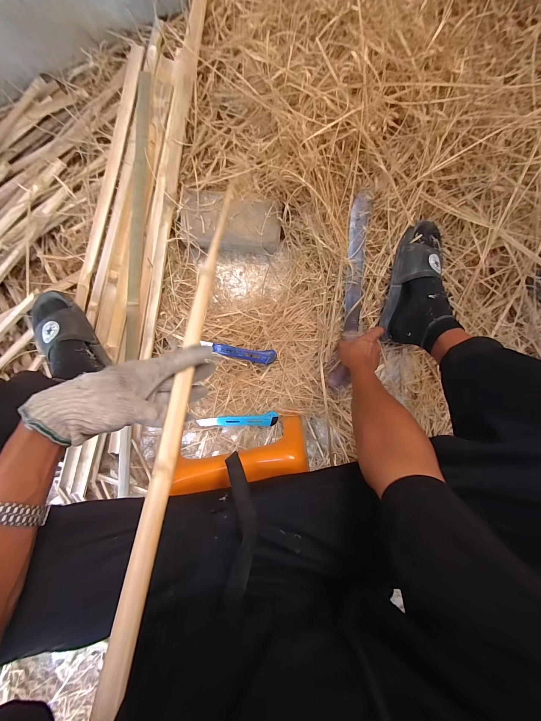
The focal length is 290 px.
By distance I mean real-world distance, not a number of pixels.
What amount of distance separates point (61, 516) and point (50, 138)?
69.6 centimetres

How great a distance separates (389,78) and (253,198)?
29.6 cm

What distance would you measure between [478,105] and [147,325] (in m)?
0.77

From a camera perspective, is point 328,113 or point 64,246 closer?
point 328,113

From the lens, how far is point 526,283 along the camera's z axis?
632 millimetres

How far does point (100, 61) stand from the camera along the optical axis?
22.08 inches

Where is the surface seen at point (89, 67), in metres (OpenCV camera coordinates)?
(-0.353, -0.570, 0.570)

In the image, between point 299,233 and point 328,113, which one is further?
point 299,233

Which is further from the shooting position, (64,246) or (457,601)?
(64,246)

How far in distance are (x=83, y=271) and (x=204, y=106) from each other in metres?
0.41

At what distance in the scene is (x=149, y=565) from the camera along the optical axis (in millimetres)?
259

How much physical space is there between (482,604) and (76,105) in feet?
2.99

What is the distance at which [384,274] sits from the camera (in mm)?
638

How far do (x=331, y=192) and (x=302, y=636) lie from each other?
0.64 metres

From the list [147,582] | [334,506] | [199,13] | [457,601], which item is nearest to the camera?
[457,601]

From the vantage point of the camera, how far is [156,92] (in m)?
0.58

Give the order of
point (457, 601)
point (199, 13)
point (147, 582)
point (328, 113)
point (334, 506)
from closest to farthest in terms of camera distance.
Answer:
point (457, 601), point (147, 582), point (334, 506), point (328, 113), point (199, 13)

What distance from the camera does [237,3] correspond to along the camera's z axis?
55.9 centimetres

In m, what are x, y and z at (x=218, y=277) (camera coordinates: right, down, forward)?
(-0.120, -0.191, 0.677)

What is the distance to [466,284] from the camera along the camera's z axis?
2.110 ft

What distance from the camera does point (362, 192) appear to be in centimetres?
58.2

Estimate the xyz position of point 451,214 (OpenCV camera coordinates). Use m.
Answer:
(0.376, -0.303, 0.608)

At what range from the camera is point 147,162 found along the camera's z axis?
1.894ft
